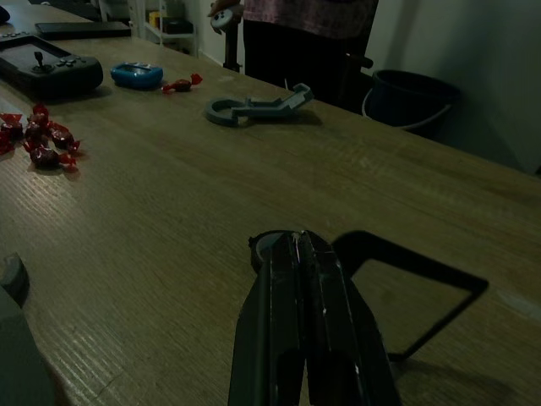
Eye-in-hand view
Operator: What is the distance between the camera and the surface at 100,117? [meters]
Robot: 0.400m
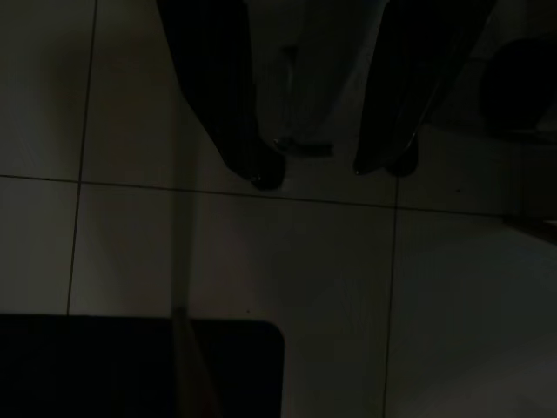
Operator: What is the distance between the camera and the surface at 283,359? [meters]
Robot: 0.642m
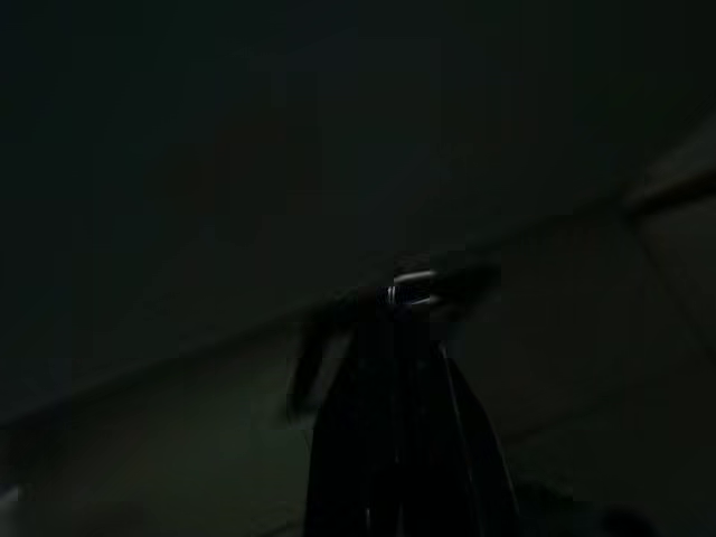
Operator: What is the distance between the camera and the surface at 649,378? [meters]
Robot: 0.689m
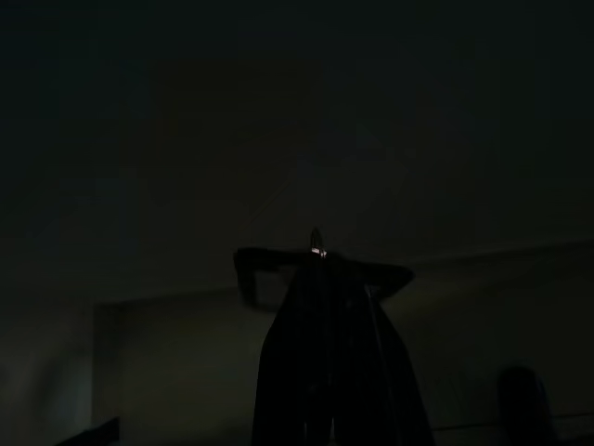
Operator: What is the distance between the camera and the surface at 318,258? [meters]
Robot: 0.099m
